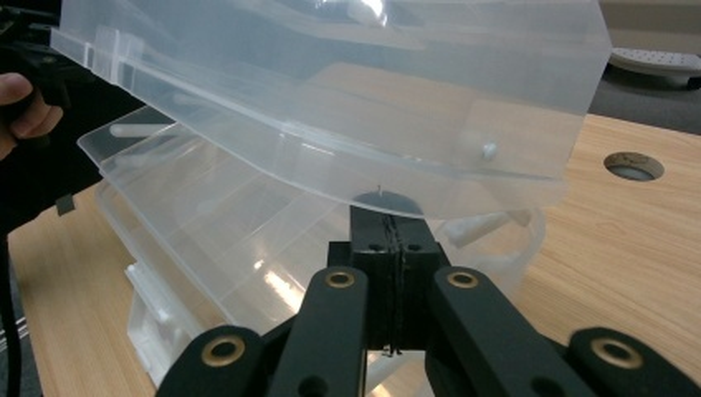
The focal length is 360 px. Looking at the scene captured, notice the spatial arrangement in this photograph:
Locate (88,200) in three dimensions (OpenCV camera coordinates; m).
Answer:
(-0.363, 0.004, 0.495)

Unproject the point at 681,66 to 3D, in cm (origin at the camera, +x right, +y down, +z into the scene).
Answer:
(132.1, -52.2, 142.3)

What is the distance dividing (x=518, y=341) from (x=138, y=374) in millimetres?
321

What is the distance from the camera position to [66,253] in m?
0.415

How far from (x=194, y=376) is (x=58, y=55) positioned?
33.1cm

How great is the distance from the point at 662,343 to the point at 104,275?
48.7 centimetres

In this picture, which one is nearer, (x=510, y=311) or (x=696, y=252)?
(x=510, y=311)

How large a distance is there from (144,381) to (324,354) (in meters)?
0.300

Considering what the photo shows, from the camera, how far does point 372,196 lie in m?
0.091

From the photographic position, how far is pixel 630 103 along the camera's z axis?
4.757 feet

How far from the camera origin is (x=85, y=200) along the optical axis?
49.6cm

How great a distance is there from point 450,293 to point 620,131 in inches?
18.16

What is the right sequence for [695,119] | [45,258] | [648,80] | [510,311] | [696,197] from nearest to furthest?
[510,311] < [696,197] < [45,258] < [695,119] < [648,80]

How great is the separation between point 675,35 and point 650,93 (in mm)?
507

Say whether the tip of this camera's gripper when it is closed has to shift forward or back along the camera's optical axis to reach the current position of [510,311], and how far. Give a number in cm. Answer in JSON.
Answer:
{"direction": "back", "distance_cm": 5.1}

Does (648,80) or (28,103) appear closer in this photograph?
(28,103)

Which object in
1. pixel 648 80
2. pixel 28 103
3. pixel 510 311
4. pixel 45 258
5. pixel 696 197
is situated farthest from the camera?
pixel 648 80

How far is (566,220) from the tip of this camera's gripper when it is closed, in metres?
0.287

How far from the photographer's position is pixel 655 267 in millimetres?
278

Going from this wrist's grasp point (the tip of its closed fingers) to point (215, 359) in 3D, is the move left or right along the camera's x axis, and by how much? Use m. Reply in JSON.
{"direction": "left", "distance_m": 0.029}

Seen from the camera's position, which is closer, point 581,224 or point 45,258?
point 581,224

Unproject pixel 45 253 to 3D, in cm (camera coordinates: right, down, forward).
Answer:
(-36.0, 6.6, 42.1)

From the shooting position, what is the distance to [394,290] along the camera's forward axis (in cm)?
7.9

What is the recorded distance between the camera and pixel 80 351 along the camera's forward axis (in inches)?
12.14

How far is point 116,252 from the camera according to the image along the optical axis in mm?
402

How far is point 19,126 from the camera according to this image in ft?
1.003

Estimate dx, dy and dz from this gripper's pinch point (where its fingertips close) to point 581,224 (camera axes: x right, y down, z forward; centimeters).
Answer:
(19.9, 1.7, 20.9)
